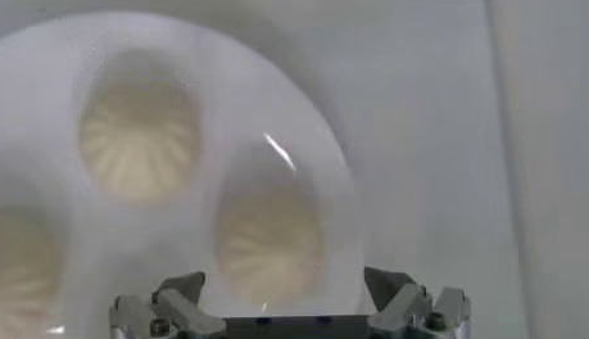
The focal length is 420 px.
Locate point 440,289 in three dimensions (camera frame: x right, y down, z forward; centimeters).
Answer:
(13.0, 10.7, 37.9)

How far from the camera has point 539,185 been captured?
0.39m

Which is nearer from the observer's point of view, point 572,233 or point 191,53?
point 191,53

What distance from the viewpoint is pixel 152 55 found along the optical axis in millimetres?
294

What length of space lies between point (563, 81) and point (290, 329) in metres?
0.33

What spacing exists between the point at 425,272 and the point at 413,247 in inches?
1.01

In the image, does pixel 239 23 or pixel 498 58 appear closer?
pixel 239 23

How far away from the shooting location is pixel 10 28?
281 millimetres

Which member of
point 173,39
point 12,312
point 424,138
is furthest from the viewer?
point 424,138

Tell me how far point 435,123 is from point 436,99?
0.02m

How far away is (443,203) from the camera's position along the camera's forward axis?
390 mm

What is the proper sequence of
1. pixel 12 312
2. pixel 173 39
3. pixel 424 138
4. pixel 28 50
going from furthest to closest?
1. pixel 424 138
2. pixel 173 39
3. pixel 28 50
4. pixel 12 312

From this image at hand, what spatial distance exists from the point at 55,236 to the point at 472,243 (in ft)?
1.15

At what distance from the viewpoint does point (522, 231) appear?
0.41m

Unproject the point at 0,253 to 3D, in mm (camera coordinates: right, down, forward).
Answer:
(-172, 49, 236)

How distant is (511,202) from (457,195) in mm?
64

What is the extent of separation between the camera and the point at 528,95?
40.1 centimetres

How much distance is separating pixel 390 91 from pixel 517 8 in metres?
0.15

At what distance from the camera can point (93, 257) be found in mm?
280

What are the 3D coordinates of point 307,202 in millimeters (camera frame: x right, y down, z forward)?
(10, 26, 334)

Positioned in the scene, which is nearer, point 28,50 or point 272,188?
point 28,50

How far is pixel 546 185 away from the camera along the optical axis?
0.39 m

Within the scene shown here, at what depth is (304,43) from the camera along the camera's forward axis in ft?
1.18
